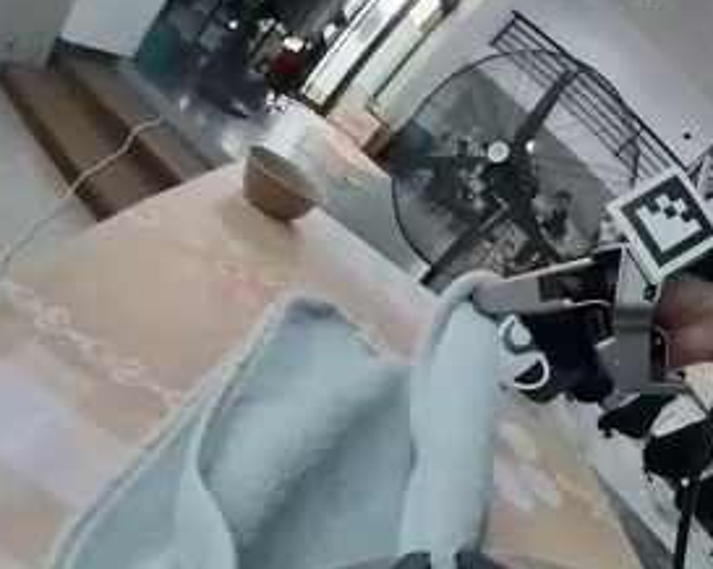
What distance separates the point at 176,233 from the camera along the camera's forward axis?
1.119ft

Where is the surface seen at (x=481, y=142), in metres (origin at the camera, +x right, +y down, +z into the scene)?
(0.379, -0.460, 1.199)

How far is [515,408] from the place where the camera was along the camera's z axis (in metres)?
0.528

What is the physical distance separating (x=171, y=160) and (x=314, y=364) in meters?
1.872

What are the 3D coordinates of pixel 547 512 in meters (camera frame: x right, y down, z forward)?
(0.198, 0.241, 0.340)

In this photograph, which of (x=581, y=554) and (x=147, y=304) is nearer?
(x=147, y=304)

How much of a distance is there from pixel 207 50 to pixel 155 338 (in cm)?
373.7

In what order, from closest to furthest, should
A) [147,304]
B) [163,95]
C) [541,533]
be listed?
[147,304] < [541,533] < [163,95]

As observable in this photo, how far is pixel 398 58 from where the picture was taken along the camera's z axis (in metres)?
5.506

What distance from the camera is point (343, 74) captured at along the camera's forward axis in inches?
210.49

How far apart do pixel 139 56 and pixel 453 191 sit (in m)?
2.388

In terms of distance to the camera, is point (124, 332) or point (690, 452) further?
point (690, 452)

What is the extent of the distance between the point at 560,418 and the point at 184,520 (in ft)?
2.204

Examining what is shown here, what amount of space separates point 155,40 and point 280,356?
3.003m

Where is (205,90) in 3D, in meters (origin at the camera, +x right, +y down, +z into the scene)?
(-1.127, -1.434, 2.840)

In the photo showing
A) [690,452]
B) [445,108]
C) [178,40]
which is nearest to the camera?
[690,452]

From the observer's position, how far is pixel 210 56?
3.216 metres

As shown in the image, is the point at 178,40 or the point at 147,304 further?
the point at 178,40

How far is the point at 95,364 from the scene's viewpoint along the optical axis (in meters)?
0.194

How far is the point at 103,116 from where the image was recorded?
1858 millimetres

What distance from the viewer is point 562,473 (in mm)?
447

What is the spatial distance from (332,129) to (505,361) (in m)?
5.161

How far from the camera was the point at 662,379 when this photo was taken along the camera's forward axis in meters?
0.230
